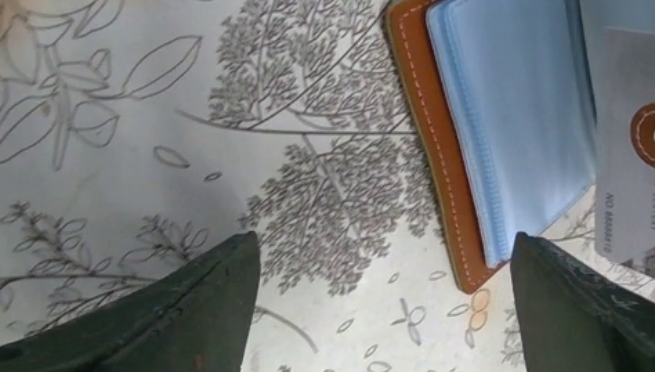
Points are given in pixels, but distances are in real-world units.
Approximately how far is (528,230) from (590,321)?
12.7 centimetres

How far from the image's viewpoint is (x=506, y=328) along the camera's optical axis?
0.227 meters

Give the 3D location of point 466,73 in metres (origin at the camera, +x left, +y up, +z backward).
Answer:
(-0.042, 0.034, -0.175)

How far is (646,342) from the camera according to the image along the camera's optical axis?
0.247 ft

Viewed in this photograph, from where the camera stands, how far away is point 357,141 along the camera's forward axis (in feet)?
0.550

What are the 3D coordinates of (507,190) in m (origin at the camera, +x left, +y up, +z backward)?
(-0.062, -0.001, -0.198)

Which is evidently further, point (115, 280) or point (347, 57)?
point (347, 57)

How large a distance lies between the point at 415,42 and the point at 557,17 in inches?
2.30

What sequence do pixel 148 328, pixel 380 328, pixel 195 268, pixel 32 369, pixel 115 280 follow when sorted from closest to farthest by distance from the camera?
pixel 32 369, pixel 148 328, pixel 195 268, pixel 115 280, pixel 380 328

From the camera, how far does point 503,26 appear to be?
0.585 feet

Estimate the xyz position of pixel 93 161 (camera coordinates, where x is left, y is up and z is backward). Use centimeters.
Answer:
(4.9, 0.5, -13.1)

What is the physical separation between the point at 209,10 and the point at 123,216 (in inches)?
1.96

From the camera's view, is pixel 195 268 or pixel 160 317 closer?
pixel 160 317

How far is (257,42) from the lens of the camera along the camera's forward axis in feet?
0.476

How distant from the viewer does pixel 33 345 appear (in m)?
0.084

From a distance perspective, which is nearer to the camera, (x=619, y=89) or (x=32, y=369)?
(x=32, y=369)

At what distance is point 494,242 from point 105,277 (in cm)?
12.3

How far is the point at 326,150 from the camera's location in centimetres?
16.3

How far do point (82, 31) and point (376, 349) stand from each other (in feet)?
0.407

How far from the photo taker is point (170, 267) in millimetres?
146

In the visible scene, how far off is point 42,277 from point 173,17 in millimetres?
61

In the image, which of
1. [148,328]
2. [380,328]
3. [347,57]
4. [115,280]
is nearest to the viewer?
[148,328]

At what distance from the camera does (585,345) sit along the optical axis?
0.296 feet
